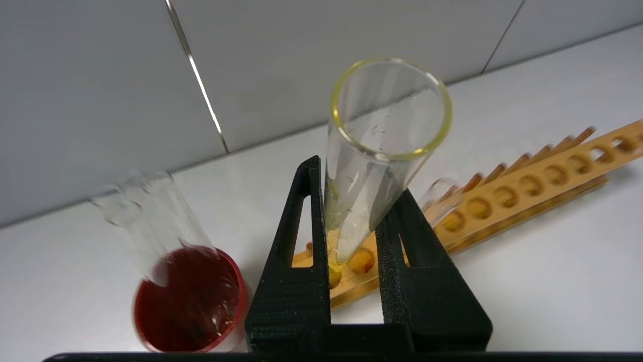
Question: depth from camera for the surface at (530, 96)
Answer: 18.5 inches.

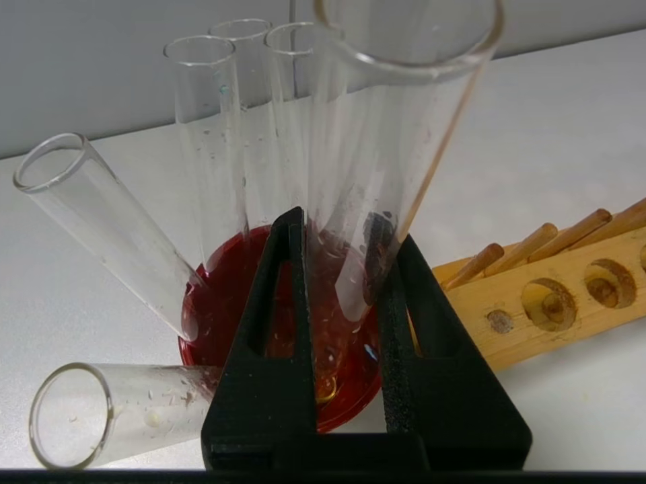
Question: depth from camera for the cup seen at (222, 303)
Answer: 6.4 inches.

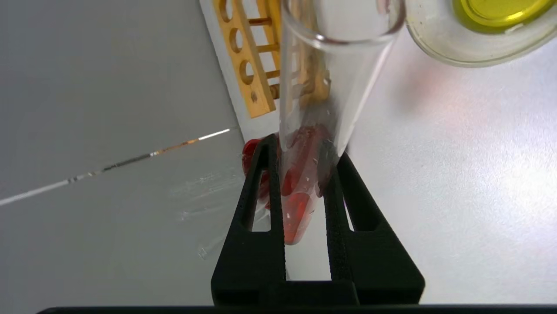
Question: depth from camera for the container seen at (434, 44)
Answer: 8.2 inches.

